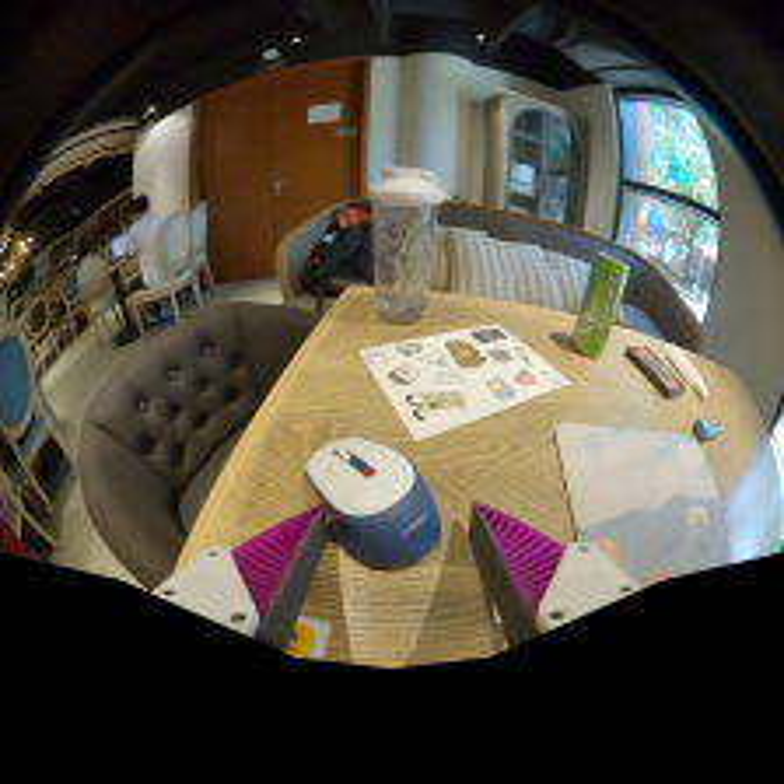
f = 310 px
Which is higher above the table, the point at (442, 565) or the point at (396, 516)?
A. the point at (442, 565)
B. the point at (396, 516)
B
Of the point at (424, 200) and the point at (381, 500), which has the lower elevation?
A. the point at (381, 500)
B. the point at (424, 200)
A
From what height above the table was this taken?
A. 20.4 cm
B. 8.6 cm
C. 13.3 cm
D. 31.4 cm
A
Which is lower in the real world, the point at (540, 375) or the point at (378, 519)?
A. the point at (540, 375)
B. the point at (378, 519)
A
